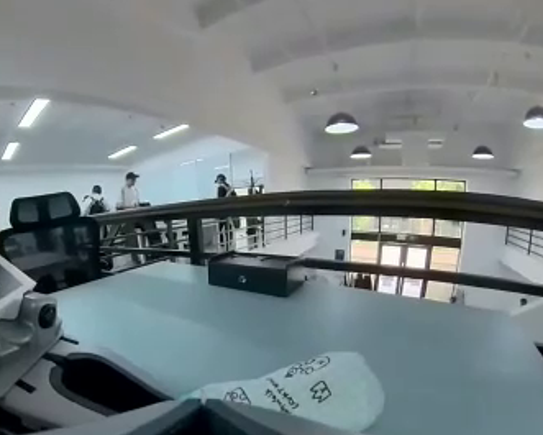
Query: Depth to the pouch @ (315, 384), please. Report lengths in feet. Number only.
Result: 0.7
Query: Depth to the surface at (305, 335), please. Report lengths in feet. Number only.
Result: 1.4
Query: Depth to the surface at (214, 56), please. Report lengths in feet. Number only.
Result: 12.6
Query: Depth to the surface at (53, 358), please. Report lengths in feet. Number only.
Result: 0.3
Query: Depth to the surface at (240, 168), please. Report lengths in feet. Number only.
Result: 18.3
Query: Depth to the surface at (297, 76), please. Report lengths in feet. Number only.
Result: 15.1
